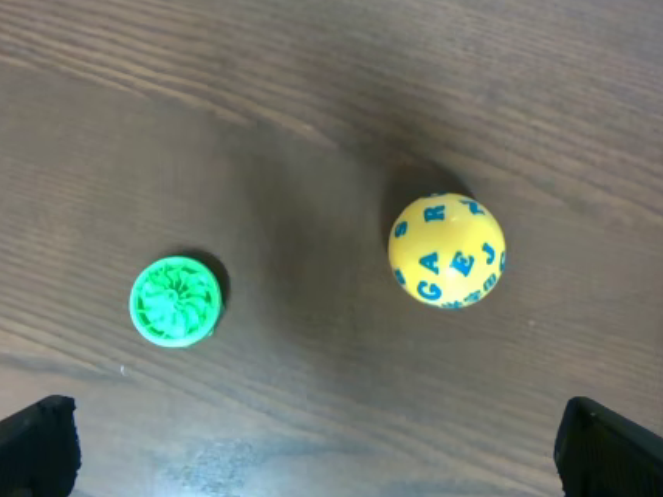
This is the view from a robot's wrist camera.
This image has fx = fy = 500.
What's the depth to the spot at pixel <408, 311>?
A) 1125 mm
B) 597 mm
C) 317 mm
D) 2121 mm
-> C) 317 mm
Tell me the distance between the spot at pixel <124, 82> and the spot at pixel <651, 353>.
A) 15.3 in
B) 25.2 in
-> A) 15.3 in
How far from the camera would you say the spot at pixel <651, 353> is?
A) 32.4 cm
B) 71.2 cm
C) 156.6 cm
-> A) 32.4 cm
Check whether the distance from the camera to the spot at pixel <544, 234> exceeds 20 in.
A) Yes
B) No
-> B) No
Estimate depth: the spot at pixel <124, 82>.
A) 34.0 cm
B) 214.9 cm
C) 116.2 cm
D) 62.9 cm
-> A) 34.0 cm
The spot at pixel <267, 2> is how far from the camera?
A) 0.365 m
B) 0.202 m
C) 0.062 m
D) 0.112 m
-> A) 0.365 m
